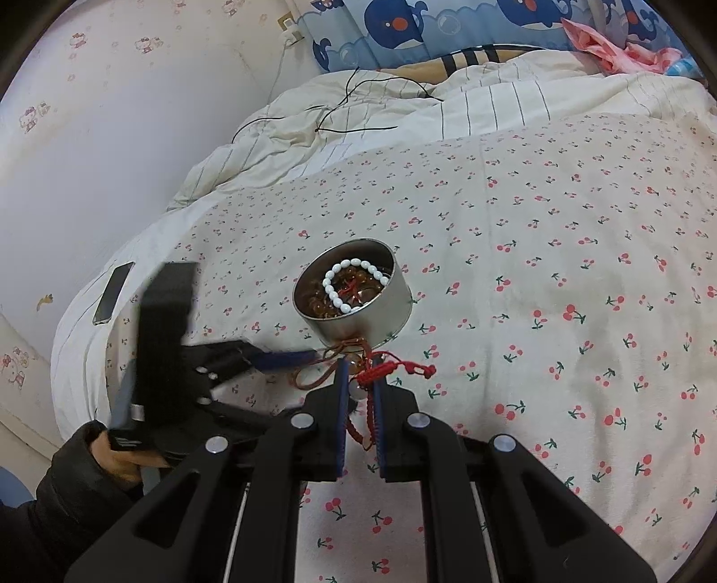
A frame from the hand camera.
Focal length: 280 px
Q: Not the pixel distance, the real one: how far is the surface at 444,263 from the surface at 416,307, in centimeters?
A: 5.1 centimeters
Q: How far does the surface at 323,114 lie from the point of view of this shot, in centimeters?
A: 68.3 centimeters
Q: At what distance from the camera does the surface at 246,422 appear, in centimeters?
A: 14.1 centimeters
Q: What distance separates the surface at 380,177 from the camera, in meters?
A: 0.412 meters
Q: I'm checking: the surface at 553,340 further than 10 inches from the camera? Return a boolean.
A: false
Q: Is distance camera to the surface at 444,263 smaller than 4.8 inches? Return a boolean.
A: false
